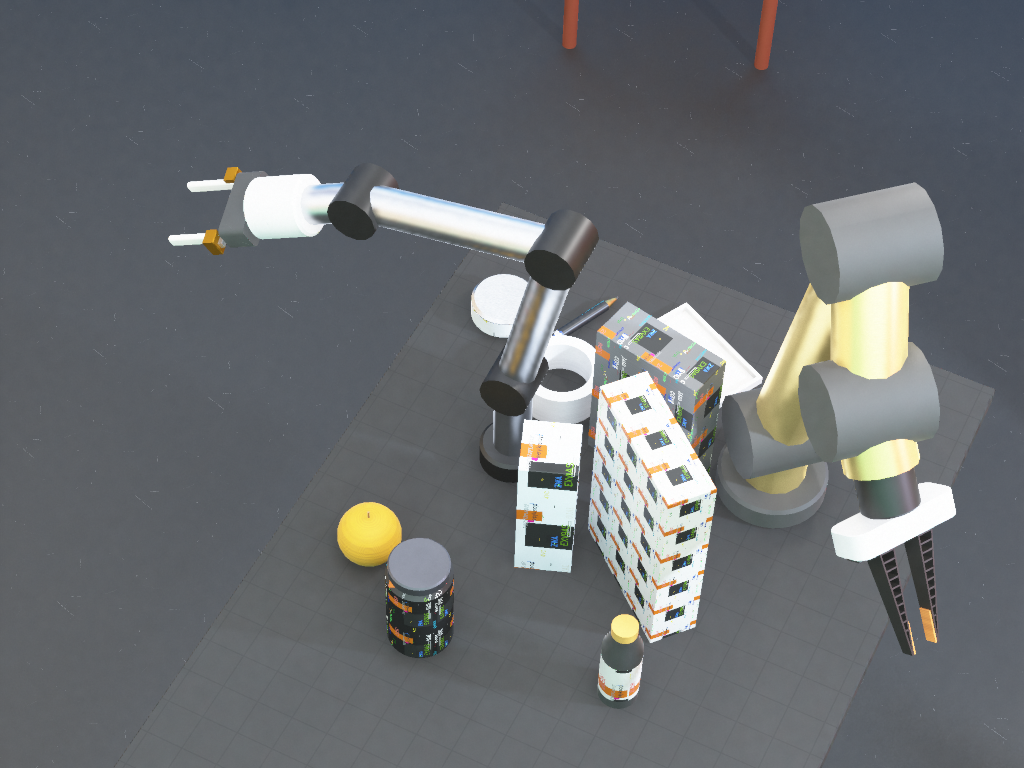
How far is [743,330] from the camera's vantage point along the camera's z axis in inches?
114.20

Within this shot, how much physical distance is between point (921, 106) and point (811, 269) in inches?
86.92

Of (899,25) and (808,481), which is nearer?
(808,481)

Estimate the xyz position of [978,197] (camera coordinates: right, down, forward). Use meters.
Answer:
(0.874, -0.349, 4.238)

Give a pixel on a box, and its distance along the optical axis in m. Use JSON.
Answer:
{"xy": [650, 506], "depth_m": 2.448}

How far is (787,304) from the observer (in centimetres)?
406.2

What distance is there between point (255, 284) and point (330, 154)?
1.141 ft

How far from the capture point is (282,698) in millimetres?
2548

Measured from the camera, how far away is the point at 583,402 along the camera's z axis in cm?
277.5

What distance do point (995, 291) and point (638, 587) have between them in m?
1.73

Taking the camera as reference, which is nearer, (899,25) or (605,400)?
(605,400)

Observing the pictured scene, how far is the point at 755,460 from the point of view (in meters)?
2.61

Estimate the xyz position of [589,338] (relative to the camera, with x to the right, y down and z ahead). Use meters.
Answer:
(0.099, -0.058, 2.887)

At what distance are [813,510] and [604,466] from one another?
0.30 metres

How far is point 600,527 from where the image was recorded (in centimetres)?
265.1

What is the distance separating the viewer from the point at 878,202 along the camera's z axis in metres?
2.22

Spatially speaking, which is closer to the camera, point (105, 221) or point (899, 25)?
point (105, 221)

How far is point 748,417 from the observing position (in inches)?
102.47

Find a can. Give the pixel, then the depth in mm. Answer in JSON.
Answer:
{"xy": [497, 303], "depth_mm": 2874}
